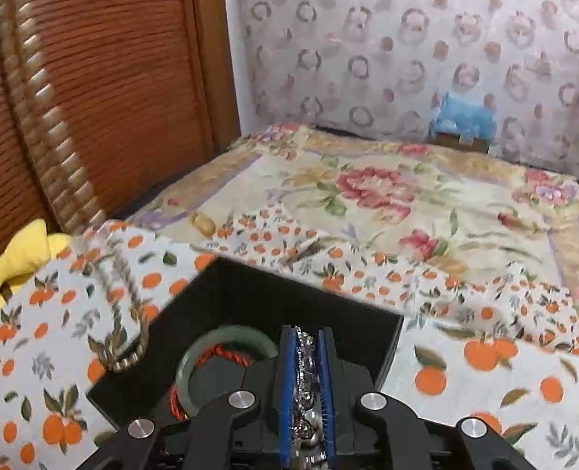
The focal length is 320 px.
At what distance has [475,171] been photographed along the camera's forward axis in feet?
3.299

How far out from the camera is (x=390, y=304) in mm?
577

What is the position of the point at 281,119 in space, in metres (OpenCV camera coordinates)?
(-0.064, -0.801, 2.151)

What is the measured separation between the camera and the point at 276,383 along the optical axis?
8.7 centimetres

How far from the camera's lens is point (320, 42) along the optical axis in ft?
5.657

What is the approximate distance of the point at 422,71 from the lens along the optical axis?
1578 millimetres

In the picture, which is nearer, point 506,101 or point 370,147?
point 370,147

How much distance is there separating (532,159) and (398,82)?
2.997ft

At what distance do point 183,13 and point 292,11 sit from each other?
99.0 cm

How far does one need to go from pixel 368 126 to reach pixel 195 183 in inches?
52.43

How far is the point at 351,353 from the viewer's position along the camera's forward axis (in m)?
0.183

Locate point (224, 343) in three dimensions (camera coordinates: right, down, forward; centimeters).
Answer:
(-4.6, 7.5, 21.5)

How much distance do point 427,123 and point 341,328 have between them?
1900 millimetres

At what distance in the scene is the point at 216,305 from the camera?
0.217m

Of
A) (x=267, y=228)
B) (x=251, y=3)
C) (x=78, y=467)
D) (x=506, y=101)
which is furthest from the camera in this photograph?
(x=251, y=3)

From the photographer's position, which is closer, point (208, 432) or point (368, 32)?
point (208, 432)

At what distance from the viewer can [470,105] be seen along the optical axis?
5.031ft

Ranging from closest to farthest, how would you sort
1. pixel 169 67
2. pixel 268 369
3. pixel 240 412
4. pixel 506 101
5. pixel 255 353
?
1. pixel 240 412
2. pixel 268 369
3. pixel 255 353
4. pixel 169 67
5. pixel 506 101

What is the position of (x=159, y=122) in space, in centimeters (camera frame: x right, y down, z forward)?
(-45.8, -39.9, 102.5)

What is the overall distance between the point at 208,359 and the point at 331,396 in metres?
0.155

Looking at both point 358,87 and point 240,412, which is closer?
point 240,412

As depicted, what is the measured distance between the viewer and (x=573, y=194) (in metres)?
0.832

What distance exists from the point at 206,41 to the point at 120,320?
3.968 ft
